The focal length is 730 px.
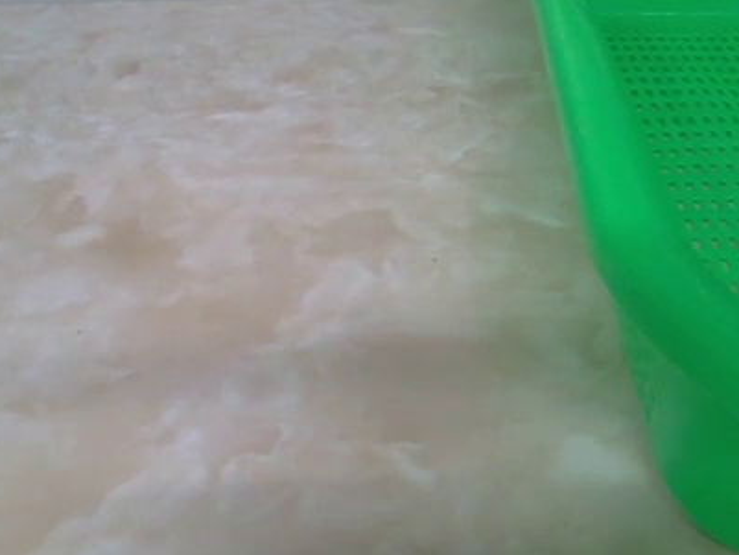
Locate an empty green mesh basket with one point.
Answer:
(708, 358)

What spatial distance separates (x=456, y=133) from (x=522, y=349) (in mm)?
128

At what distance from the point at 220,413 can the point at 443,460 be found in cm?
6.8

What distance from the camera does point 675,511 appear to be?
0.596 feet

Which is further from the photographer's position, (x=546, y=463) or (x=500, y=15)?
(x=500, y=15)

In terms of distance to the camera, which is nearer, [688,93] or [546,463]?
[546,463]

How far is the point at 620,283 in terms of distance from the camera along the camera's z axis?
119 millimetres

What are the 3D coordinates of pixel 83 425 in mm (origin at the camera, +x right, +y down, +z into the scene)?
(-84, 44, 217)

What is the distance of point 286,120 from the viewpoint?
337mm

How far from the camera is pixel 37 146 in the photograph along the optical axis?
332 mm

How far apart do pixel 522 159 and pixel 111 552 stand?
0.701 feet

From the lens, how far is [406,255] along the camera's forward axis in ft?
0.87

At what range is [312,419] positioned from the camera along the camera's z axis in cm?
21.3

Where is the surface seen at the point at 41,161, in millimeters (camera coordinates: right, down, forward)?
(-138, -48, 323)

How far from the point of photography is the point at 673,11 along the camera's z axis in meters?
0.38

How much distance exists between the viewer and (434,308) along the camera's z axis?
244 millimetres

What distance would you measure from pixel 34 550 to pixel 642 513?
159 millimetres

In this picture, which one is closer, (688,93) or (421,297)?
(421,297)
